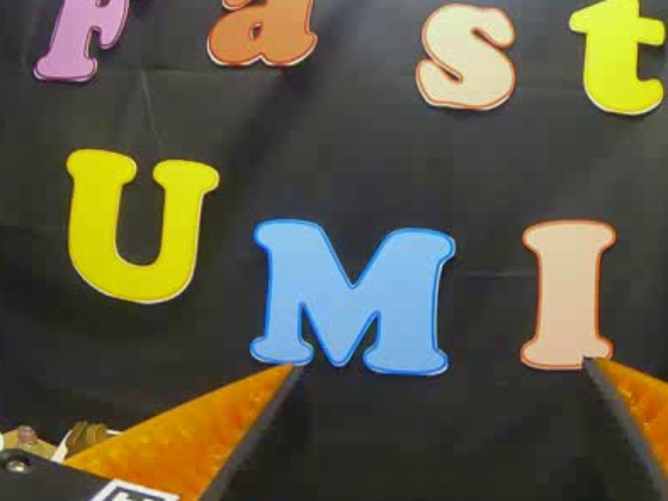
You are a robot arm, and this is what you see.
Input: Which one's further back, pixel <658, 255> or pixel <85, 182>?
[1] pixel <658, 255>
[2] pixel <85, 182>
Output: [2]
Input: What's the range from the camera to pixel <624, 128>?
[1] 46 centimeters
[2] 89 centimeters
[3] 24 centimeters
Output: [2]
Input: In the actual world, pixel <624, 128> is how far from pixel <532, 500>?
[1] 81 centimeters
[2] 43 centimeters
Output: [1]
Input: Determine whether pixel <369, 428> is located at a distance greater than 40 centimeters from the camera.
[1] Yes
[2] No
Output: [1]
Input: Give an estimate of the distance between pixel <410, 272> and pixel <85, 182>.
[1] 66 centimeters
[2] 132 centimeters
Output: [1]
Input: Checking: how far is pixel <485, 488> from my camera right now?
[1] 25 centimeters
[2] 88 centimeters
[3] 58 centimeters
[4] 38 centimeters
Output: [2]
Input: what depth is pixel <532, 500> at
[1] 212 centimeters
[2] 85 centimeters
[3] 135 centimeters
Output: [2]
